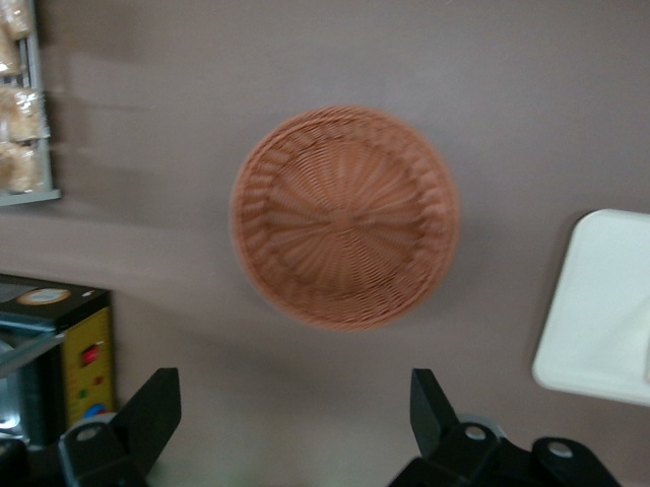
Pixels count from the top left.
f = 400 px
Distance from the point at (233,255) to the basket near (345,217)? (Unit: cm)
Answer:
18.1cm
Depth check: which is nearer the camera, the point at (188,202) or the point at (564,161)?
Answer:
the point at (564,161)
closer to camera: the point at (300,401) or the basket near (345,217)?
Answer:
the basket near (345,217)
Please tell me the depth of the point at (197,60) as seen from the camera. (Unit: cm)
Answer:
53.1cm
Of the two, the point at (436,19) and the point at (233,255), which is closest to the camera?
Answer:
the point at (436,19)
How far into the scene is the point at (393,149), counting from the camera? (Unit: cm)
Answer:
51.4cm
